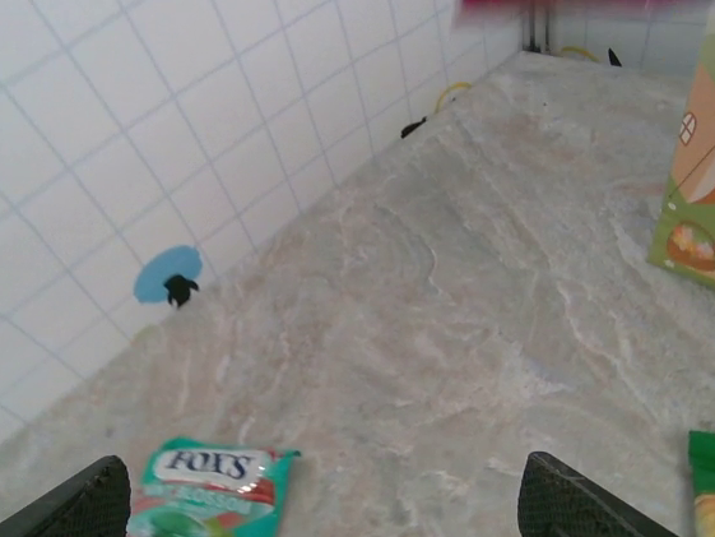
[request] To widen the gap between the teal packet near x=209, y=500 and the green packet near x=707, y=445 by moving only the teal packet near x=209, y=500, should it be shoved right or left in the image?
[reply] left
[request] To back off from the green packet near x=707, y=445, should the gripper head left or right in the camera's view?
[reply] left
